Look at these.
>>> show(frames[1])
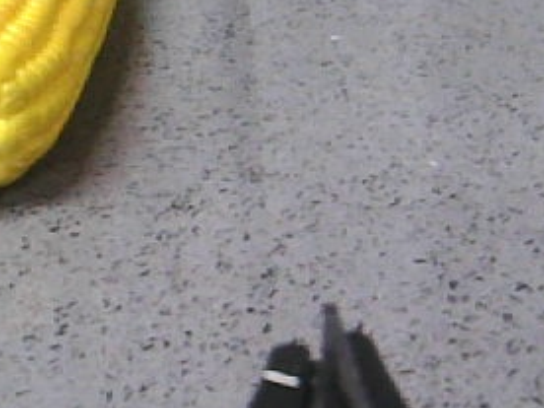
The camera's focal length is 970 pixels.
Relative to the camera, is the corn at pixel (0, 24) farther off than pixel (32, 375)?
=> Yep
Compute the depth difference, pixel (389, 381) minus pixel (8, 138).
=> Roughly -13.2 cm
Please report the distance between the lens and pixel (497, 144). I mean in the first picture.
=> Roughly 25.8 cm
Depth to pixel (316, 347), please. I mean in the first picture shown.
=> Roughly 20.2 cm
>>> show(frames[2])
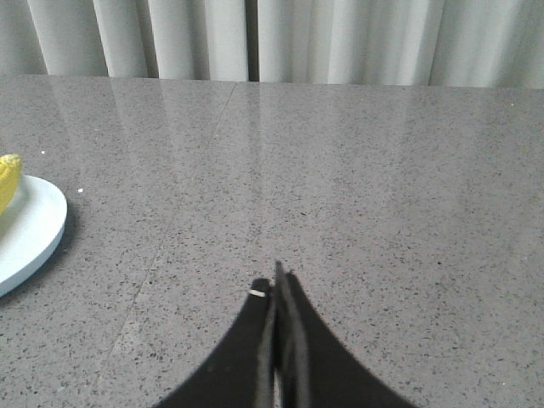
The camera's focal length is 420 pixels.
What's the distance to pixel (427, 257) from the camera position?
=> Roughly 35.1 cm
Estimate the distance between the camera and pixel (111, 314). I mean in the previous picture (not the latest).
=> Roughly 21.4 cm
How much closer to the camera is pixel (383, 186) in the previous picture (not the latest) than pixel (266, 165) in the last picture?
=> 22.9 cm
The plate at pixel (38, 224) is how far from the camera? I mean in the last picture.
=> Roughly 37.5 cm
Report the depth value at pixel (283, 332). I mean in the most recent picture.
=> Roughly 8.7 cm
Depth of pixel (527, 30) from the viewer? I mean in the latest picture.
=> Roughly 64.2 cm
